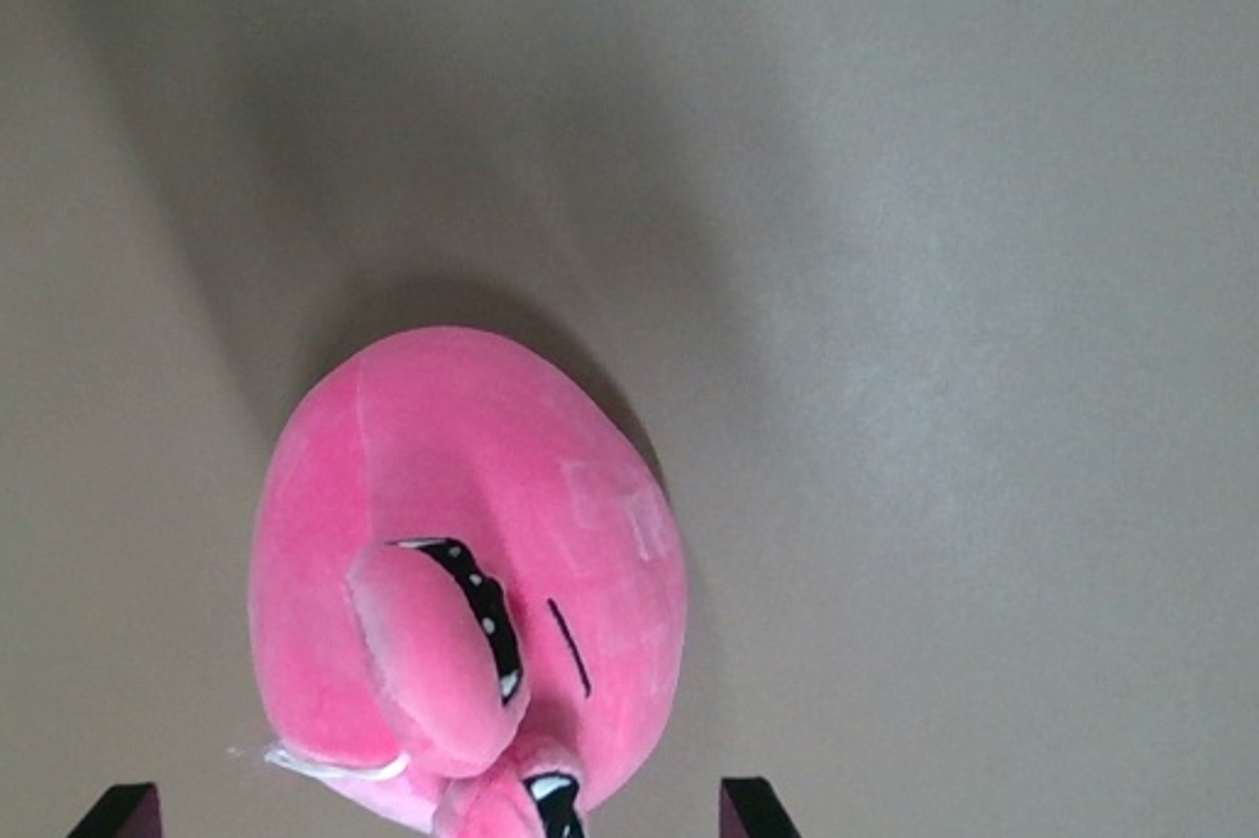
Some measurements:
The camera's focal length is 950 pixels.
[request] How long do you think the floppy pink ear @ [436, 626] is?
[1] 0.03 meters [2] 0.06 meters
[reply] [2] 0.06 meters
